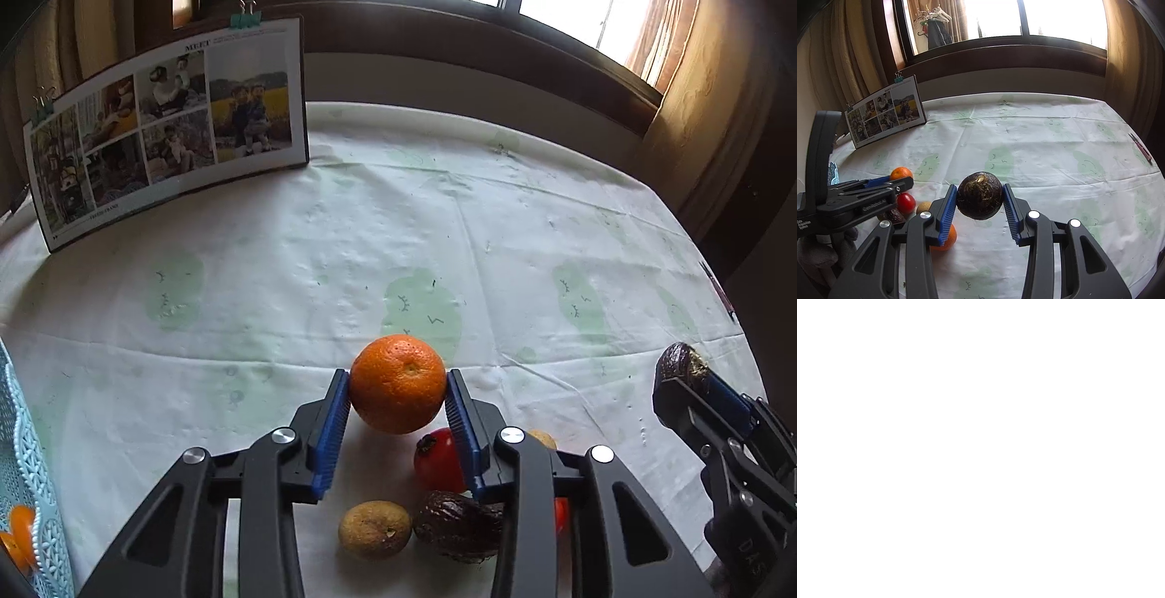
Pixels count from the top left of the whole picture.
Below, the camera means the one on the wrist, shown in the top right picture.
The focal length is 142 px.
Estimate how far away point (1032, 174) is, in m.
0.19
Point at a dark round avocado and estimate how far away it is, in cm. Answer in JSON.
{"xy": [979, 198], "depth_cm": 10.2}
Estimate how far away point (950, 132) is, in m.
0.30
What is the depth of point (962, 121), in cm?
32.9
